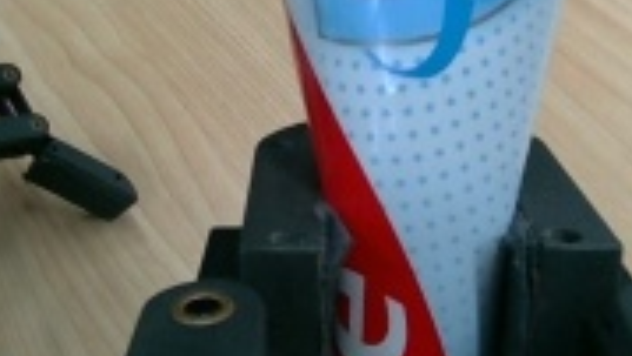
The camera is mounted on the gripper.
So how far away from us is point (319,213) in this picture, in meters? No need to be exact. approximately 0.08 meters
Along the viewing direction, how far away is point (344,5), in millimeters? approximately 72 millimeters
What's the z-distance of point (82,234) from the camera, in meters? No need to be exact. approximately 0.31 meters
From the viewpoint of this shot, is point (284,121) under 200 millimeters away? nope
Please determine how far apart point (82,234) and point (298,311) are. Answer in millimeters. approximately 256 millimeters
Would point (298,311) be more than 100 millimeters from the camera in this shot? nope
